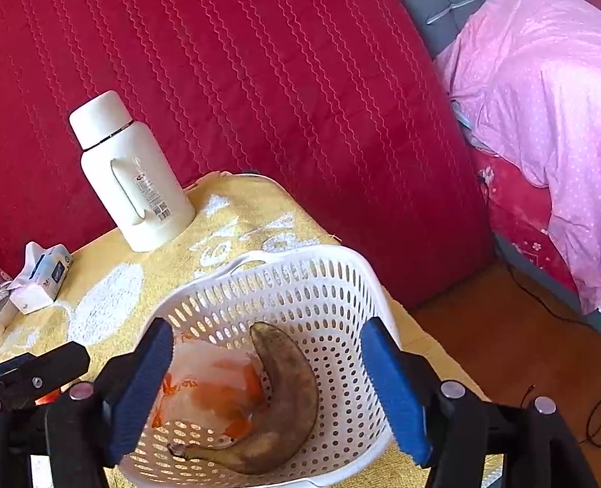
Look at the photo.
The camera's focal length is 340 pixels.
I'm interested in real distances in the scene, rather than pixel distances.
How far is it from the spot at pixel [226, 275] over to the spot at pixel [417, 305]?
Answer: 39.8 inches
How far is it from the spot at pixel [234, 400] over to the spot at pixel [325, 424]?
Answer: 2.4 inches
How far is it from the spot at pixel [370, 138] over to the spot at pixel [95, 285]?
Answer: 31.7 inches
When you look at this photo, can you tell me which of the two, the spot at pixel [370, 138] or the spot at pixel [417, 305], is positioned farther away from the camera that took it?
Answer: the spot at pixel [417, 305]
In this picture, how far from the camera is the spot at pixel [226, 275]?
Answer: 9.8 inches
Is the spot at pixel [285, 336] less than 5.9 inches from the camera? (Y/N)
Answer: N
